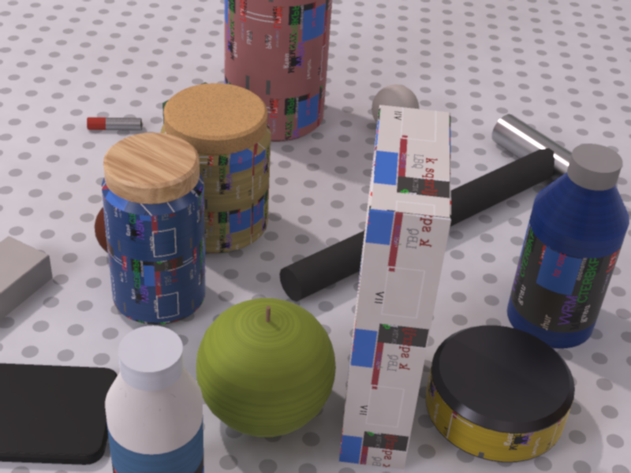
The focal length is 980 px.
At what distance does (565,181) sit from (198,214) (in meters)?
0.224

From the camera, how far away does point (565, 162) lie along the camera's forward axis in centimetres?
77.1

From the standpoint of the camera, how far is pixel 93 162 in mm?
775

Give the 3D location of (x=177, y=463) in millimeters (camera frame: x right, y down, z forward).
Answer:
(-68, 112, 485)

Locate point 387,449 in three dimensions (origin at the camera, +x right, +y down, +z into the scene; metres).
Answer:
(0.041, 0.120, 0.554)

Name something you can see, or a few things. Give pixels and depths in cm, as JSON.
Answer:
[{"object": "bottle", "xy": [154, 407], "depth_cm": 46.3}, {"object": "box", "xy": [397, 282], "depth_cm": 47.3}, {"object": "battery", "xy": [114, 123], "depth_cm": 80.4}]

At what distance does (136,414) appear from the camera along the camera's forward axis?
464 millimetres

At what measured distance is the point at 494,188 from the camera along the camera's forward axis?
0.742 meters

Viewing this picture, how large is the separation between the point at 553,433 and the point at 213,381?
19.7 cm

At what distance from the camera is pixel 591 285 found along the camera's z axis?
2.009ft

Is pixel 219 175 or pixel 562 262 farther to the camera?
pixel 219 175

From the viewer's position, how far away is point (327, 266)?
0.661m

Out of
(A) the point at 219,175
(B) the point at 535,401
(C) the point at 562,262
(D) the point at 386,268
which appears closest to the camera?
(D) the point at 386,268

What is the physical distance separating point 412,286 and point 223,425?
6.76 inches

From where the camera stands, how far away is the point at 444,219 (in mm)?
446

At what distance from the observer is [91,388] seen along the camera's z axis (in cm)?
58.7

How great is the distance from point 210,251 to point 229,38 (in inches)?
7.21

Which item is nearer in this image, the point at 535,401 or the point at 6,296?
the point at 535,401
